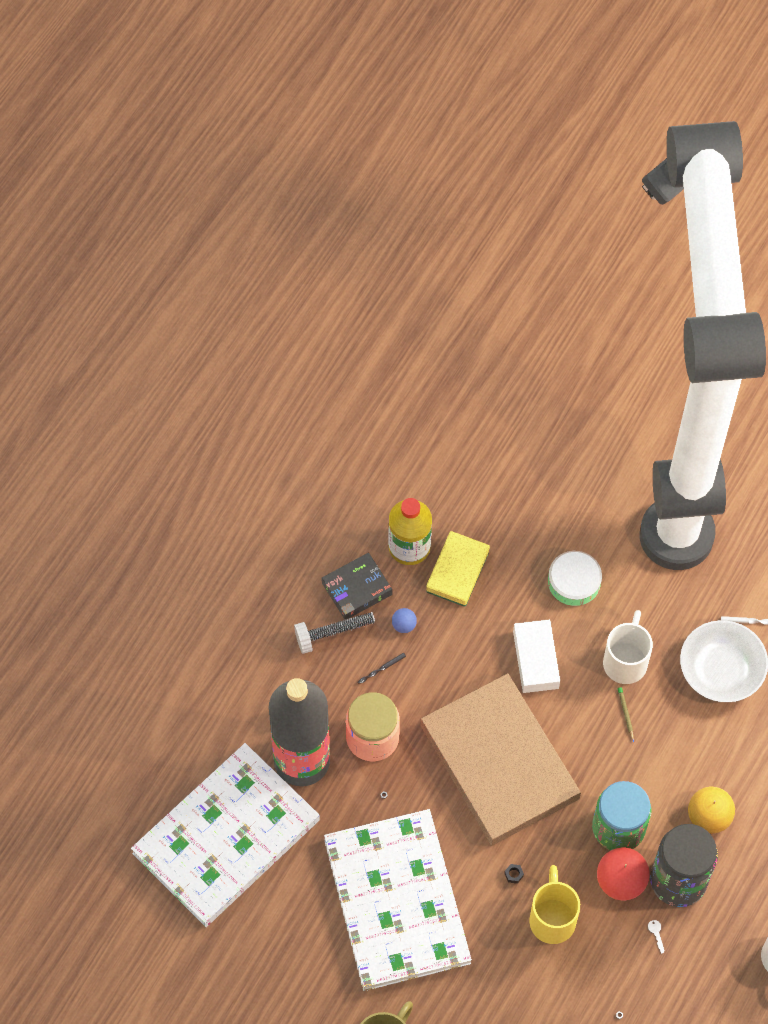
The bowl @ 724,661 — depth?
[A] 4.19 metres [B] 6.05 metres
[A]
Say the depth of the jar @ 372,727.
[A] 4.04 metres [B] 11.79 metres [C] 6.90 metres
[A]
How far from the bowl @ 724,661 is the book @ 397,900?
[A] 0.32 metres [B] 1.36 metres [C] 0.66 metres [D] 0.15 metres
[C]
